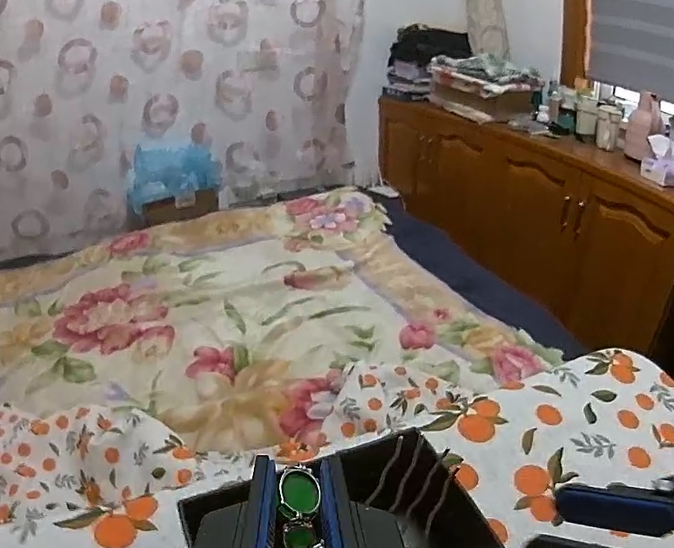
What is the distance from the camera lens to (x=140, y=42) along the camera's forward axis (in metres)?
1.629

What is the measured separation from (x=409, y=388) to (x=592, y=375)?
0.395 metres

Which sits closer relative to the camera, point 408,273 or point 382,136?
point 408,273

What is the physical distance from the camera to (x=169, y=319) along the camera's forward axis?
93.1 centimetres

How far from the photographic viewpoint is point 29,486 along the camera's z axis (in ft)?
1.659

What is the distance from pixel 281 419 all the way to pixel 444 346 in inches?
13.60

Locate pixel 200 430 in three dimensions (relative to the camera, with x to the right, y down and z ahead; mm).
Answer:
(-198, 224, 642)

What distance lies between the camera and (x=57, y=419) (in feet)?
1.977

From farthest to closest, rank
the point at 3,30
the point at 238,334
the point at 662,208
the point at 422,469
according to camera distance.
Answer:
the point at 3,30 → the point at 662,208 → the point at 238,334 → the point at 422,469

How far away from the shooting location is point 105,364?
2.605 ft

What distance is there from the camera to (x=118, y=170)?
179.6 cm

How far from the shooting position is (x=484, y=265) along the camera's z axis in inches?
70.43

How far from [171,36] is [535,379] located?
187.4 cm

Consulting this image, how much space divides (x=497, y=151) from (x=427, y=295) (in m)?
0.858

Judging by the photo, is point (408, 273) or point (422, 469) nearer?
point (422, 469)

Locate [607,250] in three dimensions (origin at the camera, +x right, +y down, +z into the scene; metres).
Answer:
(0.801, -0.099, 1.252)

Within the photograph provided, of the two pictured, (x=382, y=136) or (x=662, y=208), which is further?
(x=382, y=136)

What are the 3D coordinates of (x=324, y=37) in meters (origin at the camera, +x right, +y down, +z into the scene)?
(-0.035, -1.042, 1.905)

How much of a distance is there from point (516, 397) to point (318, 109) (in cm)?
190.1

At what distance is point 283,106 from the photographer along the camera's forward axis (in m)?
1.977

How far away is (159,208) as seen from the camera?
1747 mm

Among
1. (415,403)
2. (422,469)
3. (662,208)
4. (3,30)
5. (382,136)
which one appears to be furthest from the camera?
(382,136)

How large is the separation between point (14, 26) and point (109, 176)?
78.5 cm
